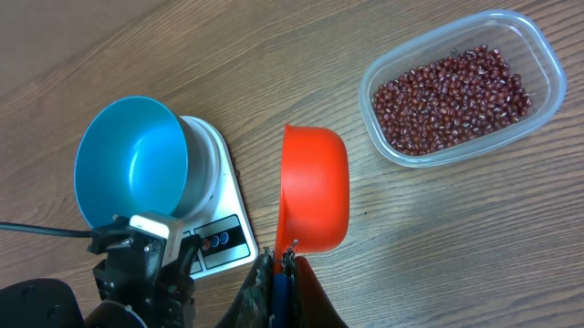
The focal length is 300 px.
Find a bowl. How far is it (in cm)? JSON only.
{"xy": [502, 28], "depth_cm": 26.7}
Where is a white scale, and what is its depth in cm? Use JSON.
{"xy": [215, 220], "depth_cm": 38.0}
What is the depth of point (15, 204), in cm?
54.1
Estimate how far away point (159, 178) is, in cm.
39.5
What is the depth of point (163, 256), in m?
0.253
